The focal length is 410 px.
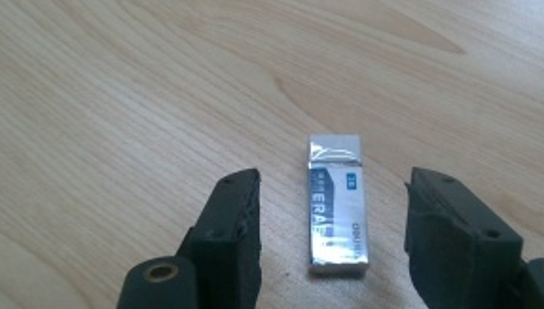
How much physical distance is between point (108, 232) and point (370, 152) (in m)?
0.092

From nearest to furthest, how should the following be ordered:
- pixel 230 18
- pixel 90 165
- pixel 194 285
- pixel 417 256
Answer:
pixel 194 285
pixel 417 256
pixel 90 165
pixel 230 18

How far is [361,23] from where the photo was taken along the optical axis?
0.172 m

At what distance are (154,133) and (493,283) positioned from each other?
0.121 meters

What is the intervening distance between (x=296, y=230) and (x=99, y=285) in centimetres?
6.4

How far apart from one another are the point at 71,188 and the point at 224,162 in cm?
5.3

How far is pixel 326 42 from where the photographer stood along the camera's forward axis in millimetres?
168

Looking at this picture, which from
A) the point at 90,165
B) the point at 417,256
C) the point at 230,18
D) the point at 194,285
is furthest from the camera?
the point at 230,18

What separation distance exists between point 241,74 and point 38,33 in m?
0.087

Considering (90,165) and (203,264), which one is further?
(90,165)

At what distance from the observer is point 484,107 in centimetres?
15.1

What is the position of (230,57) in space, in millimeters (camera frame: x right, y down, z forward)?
(-16, -38, 167)

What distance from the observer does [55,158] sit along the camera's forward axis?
150mm

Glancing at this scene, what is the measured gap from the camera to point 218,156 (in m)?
0.147

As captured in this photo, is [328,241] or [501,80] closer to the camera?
[328,241]

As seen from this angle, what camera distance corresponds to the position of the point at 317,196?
10.7 centimetres

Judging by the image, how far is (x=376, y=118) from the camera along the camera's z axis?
15.1 cm

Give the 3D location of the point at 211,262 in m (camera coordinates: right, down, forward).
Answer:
(-0.011, 0.019, 0.073)

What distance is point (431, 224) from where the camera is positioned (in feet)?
0.275

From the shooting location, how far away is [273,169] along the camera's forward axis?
0.471ft

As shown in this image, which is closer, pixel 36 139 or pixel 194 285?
pixel 194 285

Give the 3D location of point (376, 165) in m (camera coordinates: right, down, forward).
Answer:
(0.037, 0.004, 0.142)
